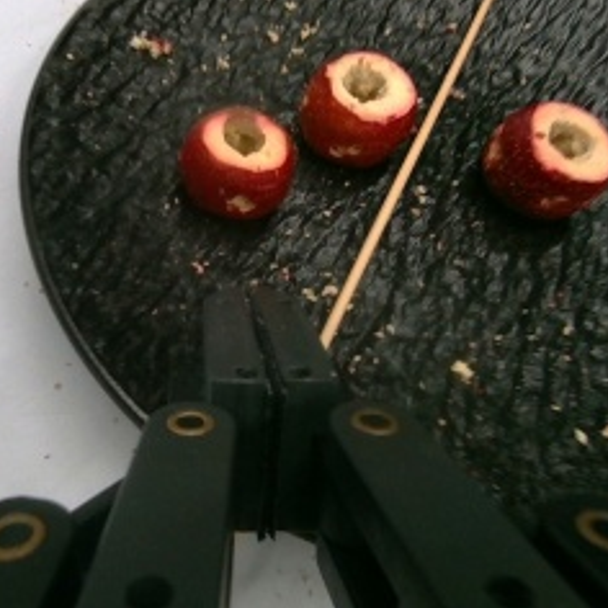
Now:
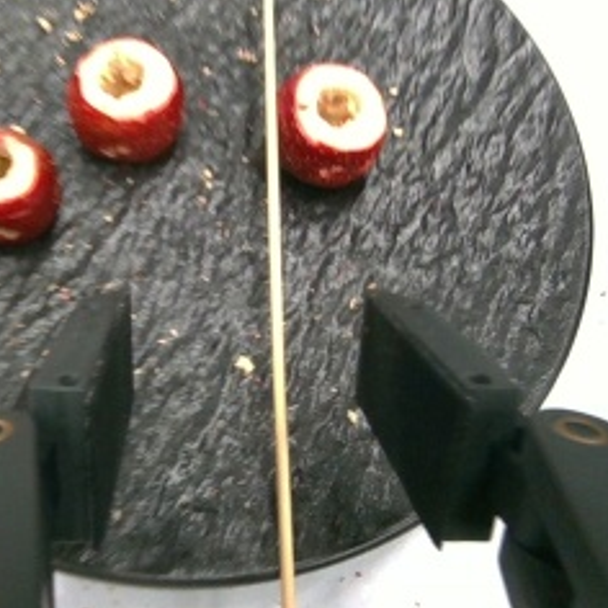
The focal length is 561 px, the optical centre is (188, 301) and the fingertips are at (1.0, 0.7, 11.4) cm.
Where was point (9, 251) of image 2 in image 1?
[232, 225]
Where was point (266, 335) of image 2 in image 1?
[480, 346]
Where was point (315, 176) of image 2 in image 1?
[535, 204]
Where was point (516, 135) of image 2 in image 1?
out of view
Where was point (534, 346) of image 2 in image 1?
out of view
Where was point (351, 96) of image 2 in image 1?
[580, 135]
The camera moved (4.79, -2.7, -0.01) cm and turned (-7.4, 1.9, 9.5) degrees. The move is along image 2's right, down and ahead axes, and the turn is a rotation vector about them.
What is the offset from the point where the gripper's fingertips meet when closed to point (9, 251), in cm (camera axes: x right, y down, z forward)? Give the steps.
In image 1: (232, 225)
Lens distortion: small
Corrected for the turn = (232, 225) rotated by (7.4, -1.9, -9.5) degrees = (195, 145)
Shift in x = 195 - 9 = 186 px
Pixels from centre = 195 - 188 = 7 px
Depth = (focal length * move right - pixels from centre * move ahead) / shift = (561 * 4.79 - 7 * (-0.01)) / 186 = (2687.19 - (-0.07)) / 186 = 2687.26 / 186 = 14.4 cm
Right of the camera = (x - centre x) * depth / focal length = (9 - 188) * 14.4 / 561 = -4.6 cm
Down from the camera = (y - centre y) * depth / focal length = (251 - 301) * 14.4 / 561 = -1.3 cm
Offset = (right, down, depth) - fingertips = (-4.6, -1.3, 14.4) - (1.0, 0.7, 11.4) = (-5.6, -2.0, 3.0) cm
If I closed now, would that point be between the fingertips? no
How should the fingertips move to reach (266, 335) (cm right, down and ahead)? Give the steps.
In image 1: (480, 346)
Lens distortion: small
Corrected for the turn = (480, 346) rotated by (7.4, -1.9, -9.5) degrees = (455, 227)
Shift in x = 455 - 266 = 189 px
Pixels from centre = 455 - 188 = 267 px
Depth = (focal length * move right - pixels from centre * move ahead) / shift = (561 * 4.79 - 267 * (-0.01)) / 189 = (2687.19 - (-2.67)) / 189 = 2689.86 / 189 = 14.2 cm
Right of the camera = (x - centre x) * depth / focal length = (266 - 188) * 14.2 / 561 = 2.0 cm
Down from the camera = (y - centre y) * depth / focal length = (335 - 301) * 14.2 / 561 = 0.9 cm
Offset = (right, down, depth) - fingertips = (2.0, 0.9, 14.2) - (1.0, 0.7, 11.4) = (1.0, 0.2, 2.8) cm
If I closed now, would that point be between the fingertips? no
